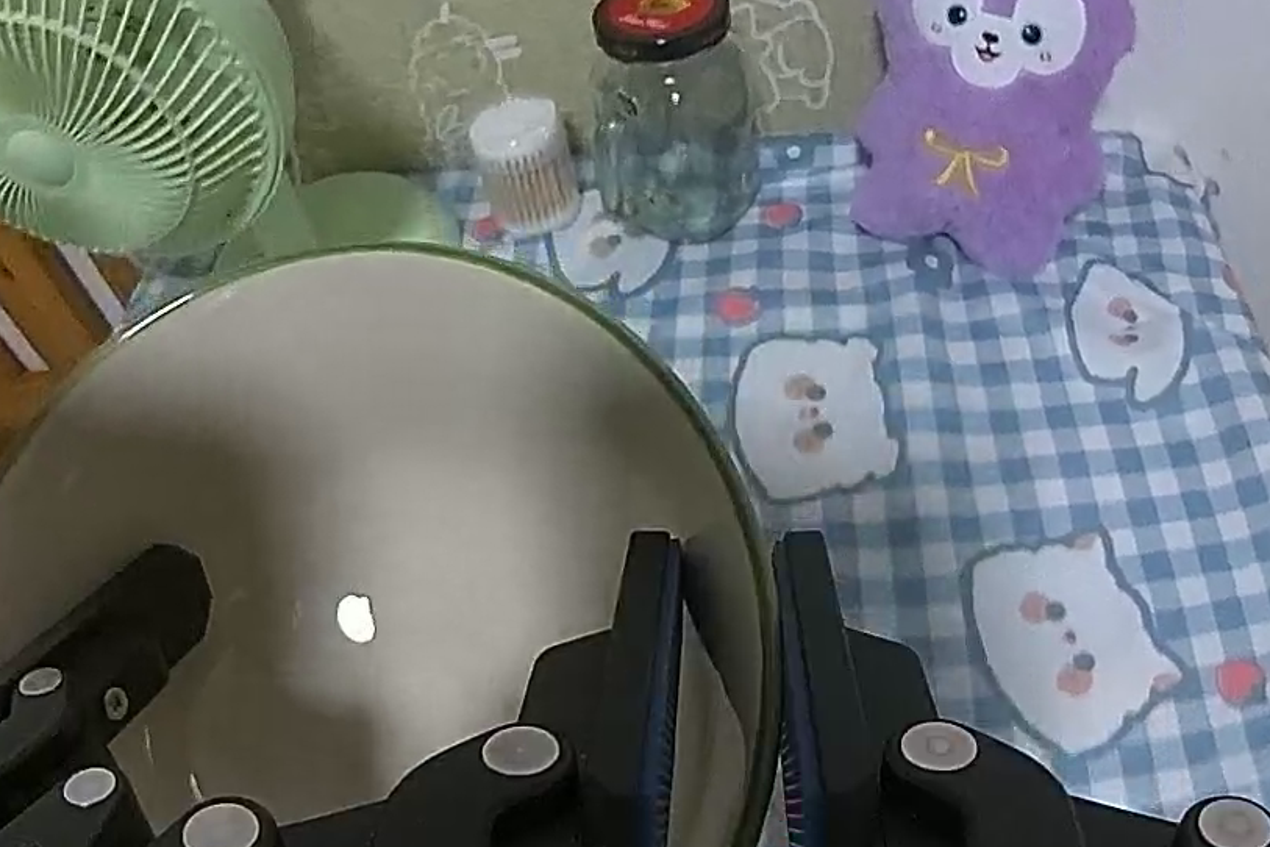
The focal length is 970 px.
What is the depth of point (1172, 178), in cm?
55.9
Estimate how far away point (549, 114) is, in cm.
54.1
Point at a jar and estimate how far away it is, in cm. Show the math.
Location: (678, 158)
Opposite edges: (594, 107), (753, 107)
Apparent size = 753 - 594 = 159 px
Real size ≈ 8.6 cm
Distance from the camera = focal length · real size / apparent size = 970 · 8.6 / 159 = 52.5 cm
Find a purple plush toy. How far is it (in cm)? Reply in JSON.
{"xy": [1008, 24], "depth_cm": 45.0}
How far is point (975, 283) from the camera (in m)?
0.518
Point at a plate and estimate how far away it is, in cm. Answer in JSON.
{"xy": [410, 461], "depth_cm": 15.3}
